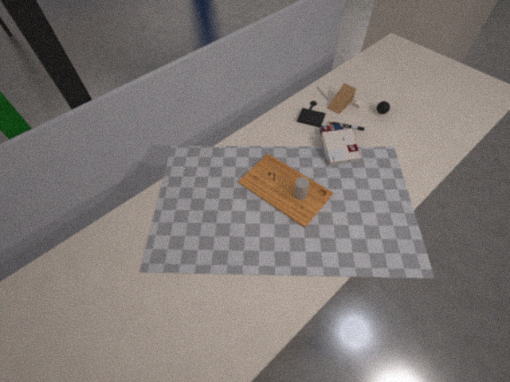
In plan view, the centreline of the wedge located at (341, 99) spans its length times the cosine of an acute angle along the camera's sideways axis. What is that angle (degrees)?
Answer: 49
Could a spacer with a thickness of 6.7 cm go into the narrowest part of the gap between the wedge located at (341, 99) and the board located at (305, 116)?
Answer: No
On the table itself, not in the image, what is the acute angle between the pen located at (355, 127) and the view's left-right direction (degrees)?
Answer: 17
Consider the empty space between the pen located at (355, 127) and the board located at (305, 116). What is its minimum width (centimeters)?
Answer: 1.2
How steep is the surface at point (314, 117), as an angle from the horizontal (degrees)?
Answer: 0
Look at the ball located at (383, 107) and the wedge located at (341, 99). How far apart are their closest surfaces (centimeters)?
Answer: 8.0
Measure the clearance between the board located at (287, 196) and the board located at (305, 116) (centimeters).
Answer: 16.7
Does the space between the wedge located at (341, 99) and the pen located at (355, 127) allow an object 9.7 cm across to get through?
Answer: No
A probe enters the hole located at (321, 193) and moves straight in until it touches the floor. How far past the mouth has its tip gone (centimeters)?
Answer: 0.7
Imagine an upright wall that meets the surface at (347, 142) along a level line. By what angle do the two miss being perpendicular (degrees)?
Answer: 13
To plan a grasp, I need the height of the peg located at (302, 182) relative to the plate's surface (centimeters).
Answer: 5.3
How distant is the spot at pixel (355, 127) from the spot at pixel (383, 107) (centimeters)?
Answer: 11.3
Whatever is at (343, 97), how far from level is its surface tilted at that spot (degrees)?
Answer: 30
